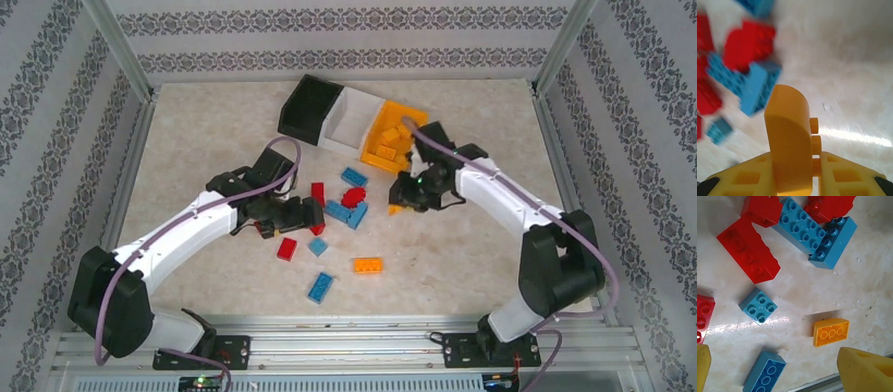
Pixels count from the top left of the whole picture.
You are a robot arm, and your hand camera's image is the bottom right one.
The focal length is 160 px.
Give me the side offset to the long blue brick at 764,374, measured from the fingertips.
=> left by 1.3 centimeters
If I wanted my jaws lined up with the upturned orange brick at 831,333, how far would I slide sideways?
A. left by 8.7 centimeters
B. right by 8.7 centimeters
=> B
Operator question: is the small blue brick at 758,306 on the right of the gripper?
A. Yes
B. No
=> B
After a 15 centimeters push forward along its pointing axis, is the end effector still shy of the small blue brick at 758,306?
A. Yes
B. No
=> B
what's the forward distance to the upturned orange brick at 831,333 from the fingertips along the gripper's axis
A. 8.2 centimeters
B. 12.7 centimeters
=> B
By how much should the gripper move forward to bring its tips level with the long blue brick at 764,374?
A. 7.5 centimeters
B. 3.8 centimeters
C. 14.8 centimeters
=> A
